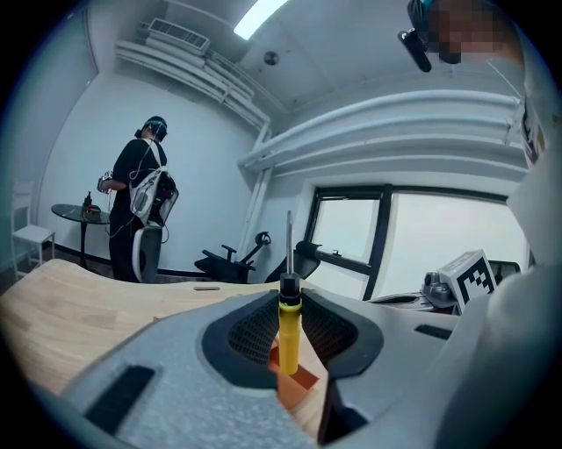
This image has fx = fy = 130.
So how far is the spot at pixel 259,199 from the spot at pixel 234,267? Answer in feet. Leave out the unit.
3

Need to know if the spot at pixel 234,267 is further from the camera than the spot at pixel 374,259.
Yes.

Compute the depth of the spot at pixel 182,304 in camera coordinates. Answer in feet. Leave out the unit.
1

